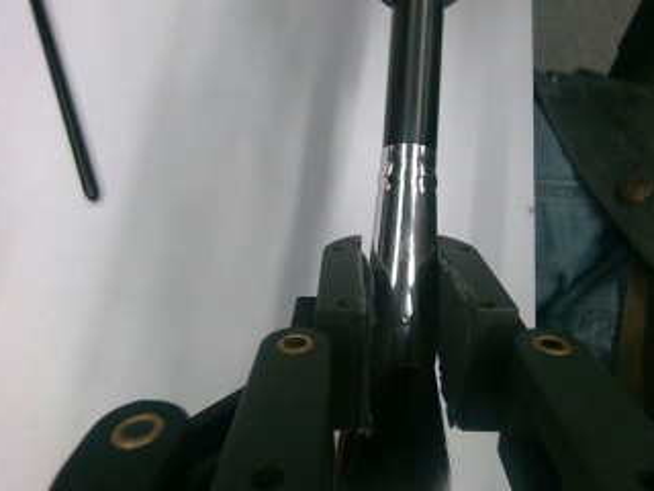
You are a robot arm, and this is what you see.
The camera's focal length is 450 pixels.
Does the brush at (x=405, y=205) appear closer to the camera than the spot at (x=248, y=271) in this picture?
Yes.

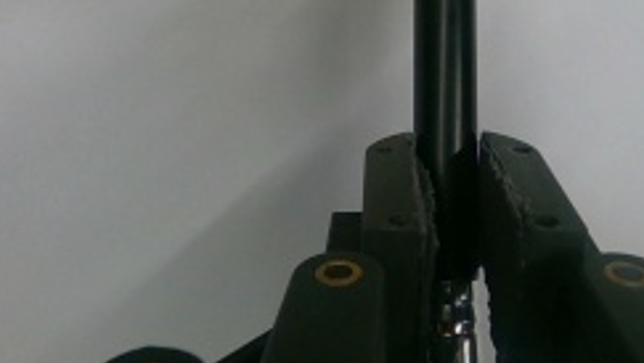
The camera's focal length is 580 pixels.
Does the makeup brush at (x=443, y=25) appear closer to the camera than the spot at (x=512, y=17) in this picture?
Yes.

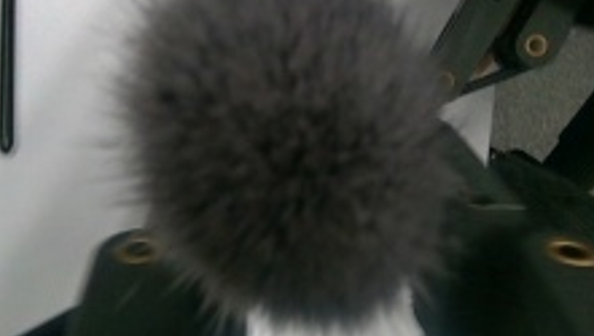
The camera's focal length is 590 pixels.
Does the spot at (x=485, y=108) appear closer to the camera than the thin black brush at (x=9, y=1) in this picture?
No.

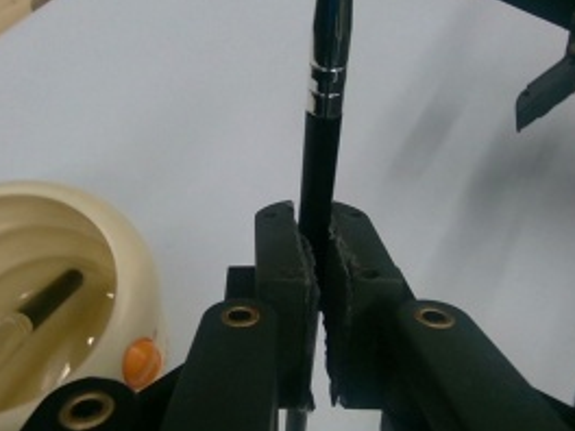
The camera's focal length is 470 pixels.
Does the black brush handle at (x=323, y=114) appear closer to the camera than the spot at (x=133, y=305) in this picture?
Yes.

